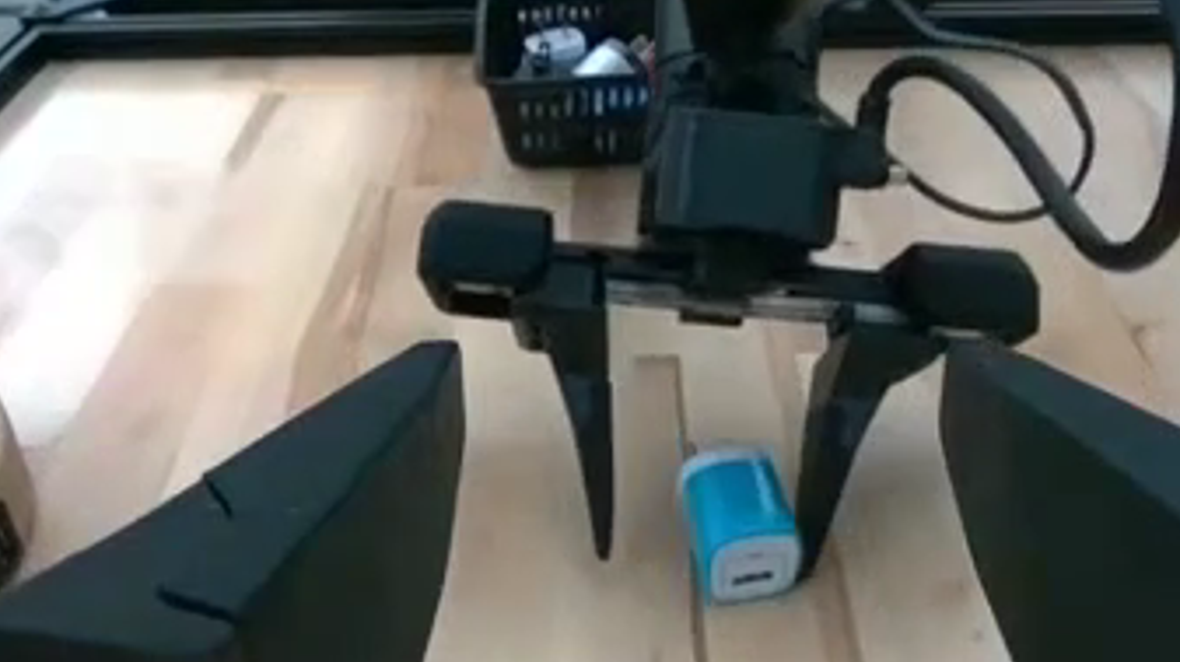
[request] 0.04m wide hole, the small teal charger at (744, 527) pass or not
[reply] yes
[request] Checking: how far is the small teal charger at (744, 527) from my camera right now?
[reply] That's 0.319m.
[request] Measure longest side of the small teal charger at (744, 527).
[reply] It's 0.042m long.
